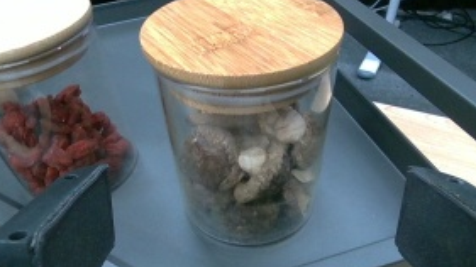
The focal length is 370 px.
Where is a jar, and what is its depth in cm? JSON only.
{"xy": [243, 43], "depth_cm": 11.2}
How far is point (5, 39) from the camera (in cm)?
13.4
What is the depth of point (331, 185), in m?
0.18
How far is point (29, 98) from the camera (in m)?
0.14
